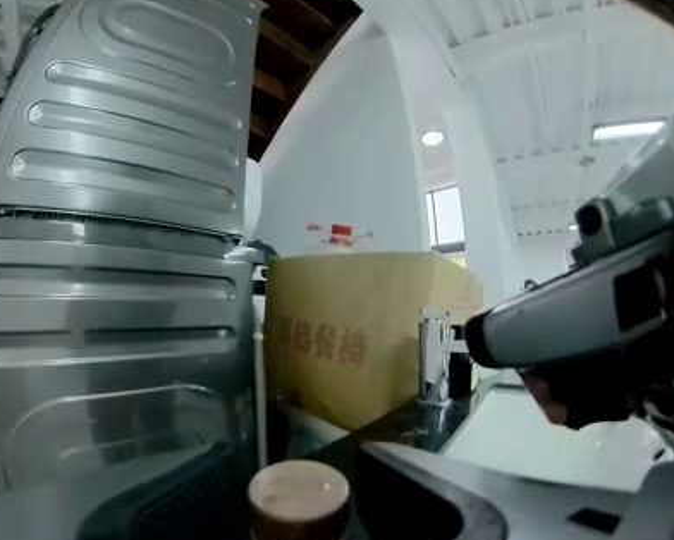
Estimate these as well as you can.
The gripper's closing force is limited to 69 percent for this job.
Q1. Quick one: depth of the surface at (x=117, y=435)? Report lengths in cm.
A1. Around 25.1 centimeters

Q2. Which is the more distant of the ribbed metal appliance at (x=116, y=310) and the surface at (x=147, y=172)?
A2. The surface at (x=147, y=172)

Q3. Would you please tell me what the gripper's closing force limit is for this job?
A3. 69 percent

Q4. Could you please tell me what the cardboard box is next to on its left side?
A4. The cardboard box is next to a ribbed metal appliance.

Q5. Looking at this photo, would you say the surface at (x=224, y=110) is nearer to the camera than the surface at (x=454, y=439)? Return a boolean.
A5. False

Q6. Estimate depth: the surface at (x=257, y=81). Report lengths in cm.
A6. Around 137.3 centimeters

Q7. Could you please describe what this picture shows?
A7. A wide, distorted view of an indoor space with a ribbed metal appliance on the left, a cardboard box with red writing in the middle, a robotic-looking device on the right, and a round tan-topped object in the foreground.

